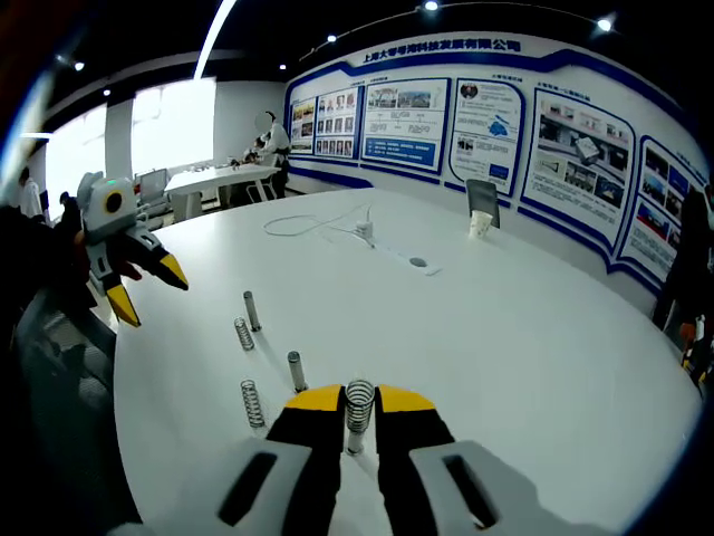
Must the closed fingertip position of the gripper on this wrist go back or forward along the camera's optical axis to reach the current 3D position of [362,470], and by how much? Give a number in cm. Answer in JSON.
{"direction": "forward", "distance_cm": 2.7}

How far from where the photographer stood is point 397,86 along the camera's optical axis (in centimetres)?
200.2

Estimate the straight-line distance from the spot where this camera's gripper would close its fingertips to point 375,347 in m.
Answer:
0.164

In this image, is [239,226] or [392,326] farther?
[239,226]

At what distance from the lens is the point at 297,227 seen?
627 mm

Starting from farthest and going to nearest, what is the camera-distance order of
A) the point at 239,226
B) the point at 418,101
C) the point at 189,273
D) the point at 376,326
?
1. the point at 418,101
2. the point at 239,226
3. the point at 189,273
4. the point at 376,326

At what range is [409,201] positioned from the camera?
103.3 cm

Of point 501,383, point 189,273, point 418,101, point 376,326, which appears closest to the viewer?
point 501,383

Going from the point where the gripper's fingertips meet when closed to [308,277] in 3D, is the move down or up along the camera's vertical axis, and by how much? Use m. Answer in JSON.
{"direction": "up", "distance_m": 0.058}

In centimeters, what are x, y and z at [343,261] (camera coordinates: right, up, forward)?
(-3.8, 2.7, 47.5)

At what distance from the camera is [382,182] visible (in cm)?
274.3

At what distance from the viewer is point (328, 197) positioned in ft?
3.174

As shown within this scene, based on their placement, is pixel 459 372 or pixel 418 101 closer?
pixel 459 372

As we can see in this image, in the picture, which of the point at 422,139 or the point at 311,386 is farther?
the point at 422,139

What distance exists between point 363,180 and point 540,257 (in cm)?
269.0

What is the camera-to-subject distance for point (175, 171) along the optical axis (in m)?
2.974

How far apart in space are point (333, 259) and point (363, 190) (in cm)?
78.9

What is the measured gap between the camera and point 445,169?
2.044 metres

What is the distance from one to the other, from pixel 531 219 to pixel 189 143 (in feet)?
16.907

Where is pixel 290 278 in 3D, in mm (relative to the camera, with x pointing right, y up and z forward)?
(-127, -6, 406)

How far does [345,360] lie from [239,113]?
5020 millimetres

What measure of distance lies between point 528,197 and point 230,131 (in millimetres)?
4818

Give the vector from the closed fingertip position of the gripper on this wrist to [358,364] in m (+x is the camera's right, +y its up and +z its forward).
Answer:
(-0.007, -0.043, 0.137)

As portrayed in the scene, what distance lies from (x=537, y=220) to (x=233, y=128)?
4959 mm

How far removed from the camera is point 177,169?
298.5cm

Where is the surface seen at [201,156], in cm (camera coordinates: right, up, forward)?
(-298.8, 220.5, 321.9)

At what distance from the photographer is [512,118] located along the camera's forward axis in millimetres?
1337
